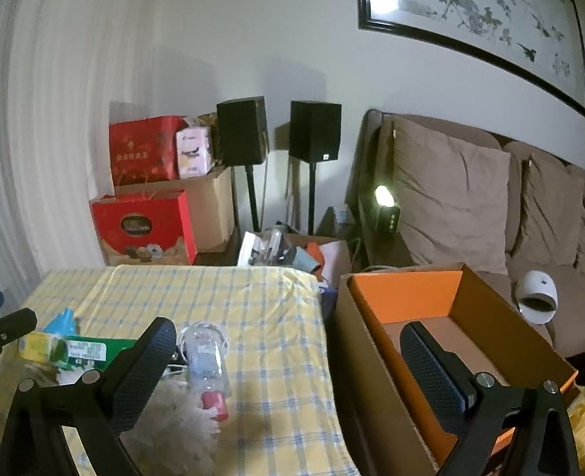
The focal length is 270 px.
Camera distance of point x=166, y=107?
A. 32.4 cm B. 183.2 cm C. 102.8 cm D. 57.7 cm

C

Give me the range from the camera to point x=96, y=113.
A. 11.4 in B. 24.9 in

B

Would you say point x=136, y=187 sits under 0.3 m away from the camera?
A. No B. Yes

A

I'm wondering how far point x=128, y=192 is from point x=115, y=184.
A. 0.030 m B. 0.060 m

B

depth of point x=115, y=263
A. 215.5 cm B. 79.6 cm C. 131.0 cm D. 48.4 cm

B

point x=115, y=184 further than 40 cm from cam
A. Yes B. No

A

